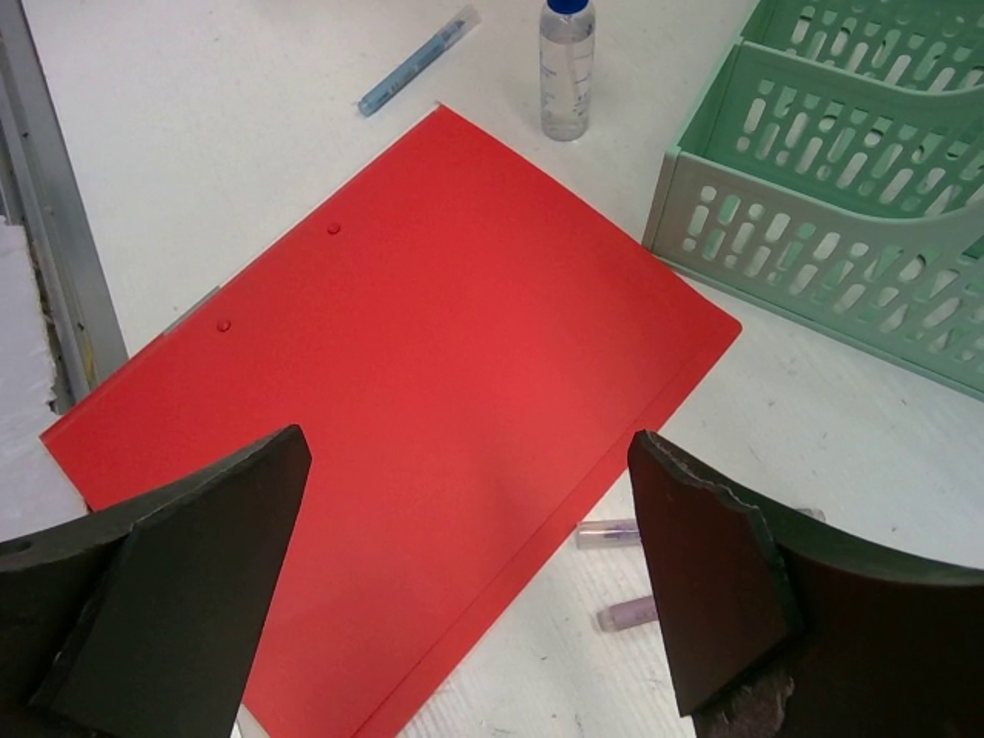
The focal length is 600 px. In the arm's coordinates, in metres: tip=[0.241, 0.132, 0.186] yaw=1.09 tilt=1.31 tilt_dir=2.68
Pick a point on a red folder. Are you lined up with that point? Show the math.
Red folder: pixel (466, 339)
Going straight down, the gripper lands at: (500, 548)
Offset right in the picture: about -0.018 m
Offset up in the picture: about 0.113 m
Picture right, in the arm's axes = (cos(yaw), sin(yaw)) = (cos(1.09), sin(1.09)) = (0.462, 0.887)
Picture up, in the arm's axes = (-sin(yaw), cos(yaw)) = (-0.887, 0.462)
Move = offset right * picture right + offset up * picture up = -0.018 * (0.462, 0.887) + 0.113 * (-0.887, 0.462) = (-0.109, 0.036) m
Goal = tip + move = (0.241, 0.132) + (-0.109, 0.036) = (0.132, 0.168) m
Distance to move = sqrt((-0.109)^2 + 0.036^2) = 0.115 m
Lined up (within 0.02 m)? 0.115 >= 0.02, so no
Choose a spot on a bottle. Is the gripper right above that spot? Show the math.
Bottle: pixel (561, 85)
Going straight down, the gripper lands at: (500, 548)
Offset right in the picture: about 0.038 m
Offset up in the picture: about 0.264 m
Picture right, in the arm's axes = (cos(yaw), sin(yaw)) = (cos(1.09), sin(1.09)) = (0.462, 0.887)
Picture up, in the arm's axes = (-sin(yaw), cos(yaw)) = (-0.887, 0.462)
Move = offset right * picture right + offset up * picture up = 0.038 * (0.462, 0.887) + 0.264 * (-0.887, 0.462) = (-0.217, 0.156) m
Goal = tip + move = (0.241, 0.132) + (-0.217, 0.156) = (0.024, 0.288) m
Distance to move = sqrt((-0.217)^2 + 0.156^2) = 0.267 m
Lined up (within 0.02 m)? 0.267 >= 0.02, so no
